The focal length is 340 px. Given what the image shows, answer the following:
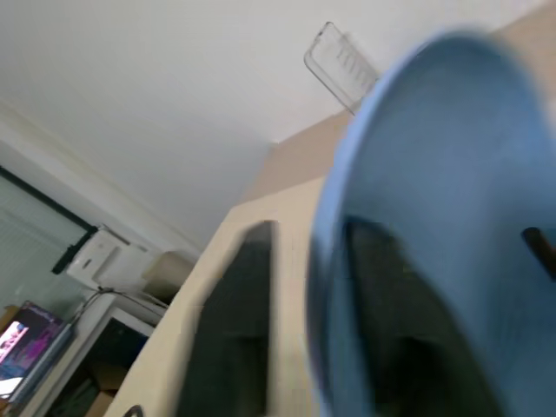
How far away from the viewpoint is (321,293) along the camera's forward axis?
0.255 ft

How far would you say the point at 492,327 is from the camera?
13.7cm

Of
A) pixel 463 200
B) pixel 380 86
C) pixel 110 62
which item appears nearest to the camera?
pixel 380 86

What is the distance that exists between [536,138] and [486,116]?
0.031m

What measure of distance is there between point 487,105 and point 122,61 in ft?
2.968

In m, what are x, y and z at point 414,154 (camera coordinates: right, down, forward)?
(0.051, -0.019, 0.123)

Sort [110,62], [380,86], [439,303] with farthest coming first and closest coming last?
[110,62] > [380,86] > [439,303]

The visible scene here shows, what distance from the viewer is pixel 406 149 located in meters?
0.118

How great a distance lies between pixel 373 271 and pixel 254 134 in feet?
2.665

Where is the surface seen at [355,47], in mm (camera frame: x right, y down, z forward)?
(144, -281, 595)

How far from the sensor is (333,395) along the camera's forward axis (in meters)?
0.080

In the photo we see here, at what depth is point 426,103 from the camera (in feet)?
0.406

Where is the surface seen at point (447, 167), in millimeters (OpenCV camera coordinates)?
(71, -17, 138)

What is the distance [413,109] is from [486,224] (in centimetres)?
7.0

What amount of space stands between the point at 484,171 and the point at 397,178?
0.066 meters

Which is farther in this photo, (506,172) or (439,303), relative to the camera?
(506,172)

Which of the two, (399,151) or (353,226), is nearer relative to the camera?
(353,226)

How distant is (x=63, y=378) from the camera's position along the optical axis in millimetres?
1091

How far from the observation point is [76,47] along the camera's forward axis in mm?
871

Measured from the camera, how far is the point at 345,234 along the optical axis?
0.084 meters

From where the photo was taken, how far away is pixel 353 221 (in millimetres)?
85

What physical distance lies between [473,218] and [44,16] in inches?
42.19
